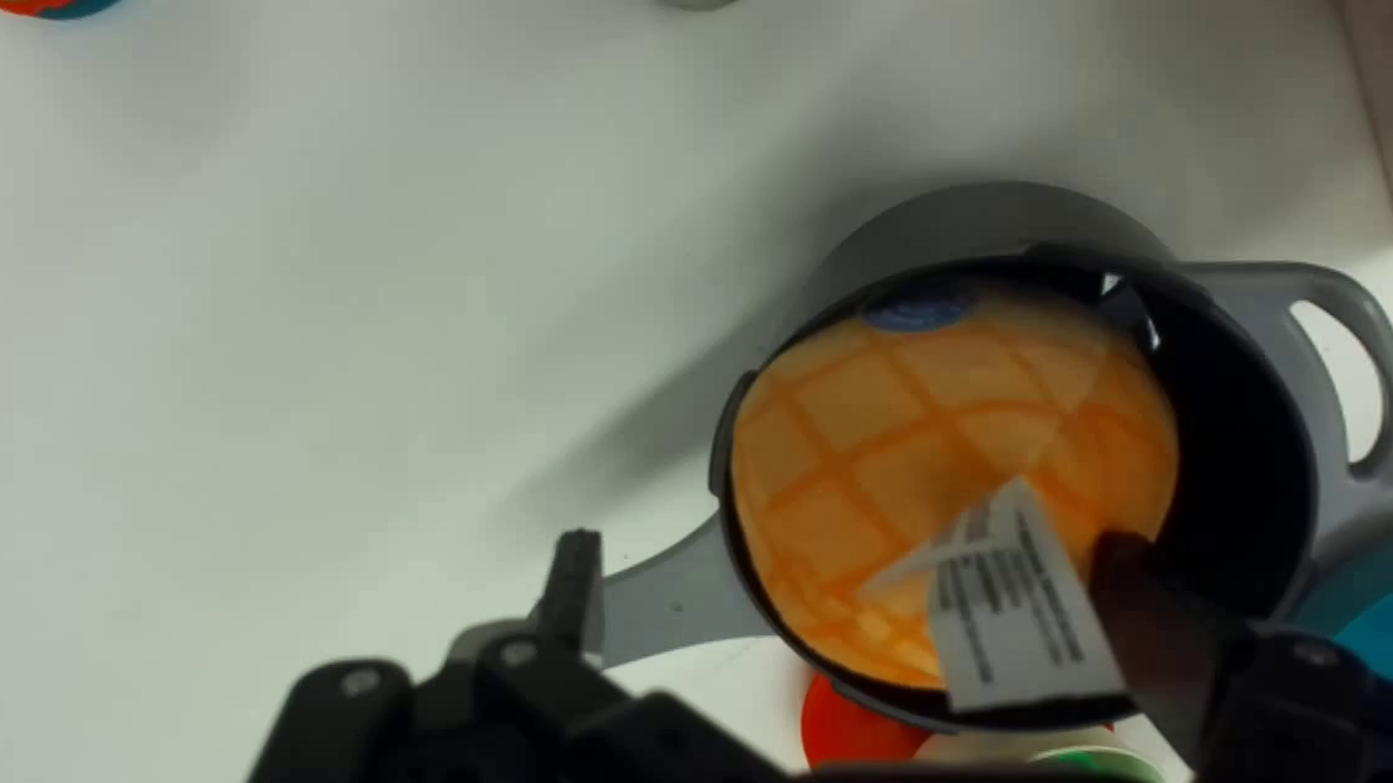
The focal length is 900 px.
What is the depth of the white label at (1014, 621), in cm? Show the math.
True span ≈ 2.1 cm
Edge pixels: (942, 670), (1078, 578)
Apparent span = √((1078 - 942)² + (670 - 578)²) = 164 px
Depth = focal length × true span / apparent span = 900 × 2.1 / 164 = 11.5 cm
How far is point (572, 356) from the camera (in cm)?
28.7
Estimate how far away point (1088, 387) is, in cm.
15.9
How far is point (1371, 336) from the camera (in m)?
0.16
